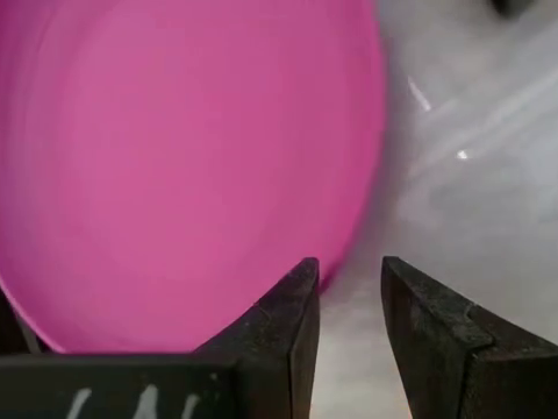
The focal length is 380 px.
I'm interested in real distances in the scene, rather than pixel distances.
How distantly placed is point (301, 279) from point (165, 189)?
0.362 ft

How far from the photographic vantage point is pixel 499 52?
120 mm

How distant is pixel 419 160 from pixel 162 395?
11.9cm

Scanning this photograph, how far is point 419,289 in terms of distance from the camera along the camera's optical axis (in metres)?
0.079

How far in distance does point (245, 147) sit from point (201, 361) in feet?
0.429

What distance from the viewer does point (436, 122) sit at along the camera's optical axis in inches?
5.09

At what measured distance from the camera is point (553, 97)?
0.370ft

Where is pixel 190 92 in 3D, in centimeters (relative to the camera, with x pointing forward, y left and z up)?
(17.1, 3.9, 5.1)

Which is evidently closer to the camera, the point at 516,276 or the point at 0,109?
the point at 516,276

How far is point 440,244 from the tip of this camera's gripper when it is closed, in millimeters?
43

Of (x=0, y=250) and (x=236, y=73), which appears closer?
(x=236, y=73)

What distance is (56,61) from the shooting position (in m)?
0.204

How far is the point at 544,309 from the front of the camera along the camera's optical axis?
115mm

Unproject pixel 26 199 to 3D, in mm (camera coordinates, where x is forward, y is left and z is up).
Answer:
(207, 130, 5)

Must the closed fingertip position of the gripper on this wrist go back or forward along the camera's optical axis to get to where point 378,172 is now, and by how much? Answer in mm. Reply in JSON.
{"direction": "forward", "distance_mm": 31}

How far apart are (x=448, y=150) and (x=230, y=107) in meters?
0.090

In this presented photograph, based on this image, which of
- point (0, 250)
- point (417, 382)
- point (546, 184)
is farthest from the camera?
point (0, 250)

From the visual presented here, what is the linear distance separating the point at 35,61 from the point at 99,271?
4.48 inches

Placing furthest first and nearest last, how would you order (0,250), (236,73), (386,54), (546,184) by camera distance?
(0,250), (236,73), (386,54), (546,184)

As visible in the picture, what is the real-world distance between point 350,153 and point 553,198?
70mm

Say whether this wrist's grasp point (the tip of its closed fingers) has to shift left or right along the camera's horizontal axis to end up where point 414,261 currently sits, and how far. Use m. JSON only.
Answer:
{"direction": "right", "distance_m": 0.028}

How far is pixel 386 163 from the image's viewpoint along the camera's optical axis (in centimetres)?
13.7

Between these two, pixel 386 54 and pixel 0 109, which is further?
pixel 0 109

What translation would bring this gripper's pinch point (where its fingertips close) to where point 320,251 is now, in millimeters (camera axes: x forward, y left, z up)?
(33, 6, 4)

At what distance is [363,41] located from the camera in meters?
0.132

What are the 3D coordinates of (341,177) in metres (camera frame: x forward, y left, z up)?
(0.139, -0.023, 0.012)

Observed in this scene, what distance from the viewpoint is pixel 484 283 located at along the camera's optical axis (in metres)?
0.123
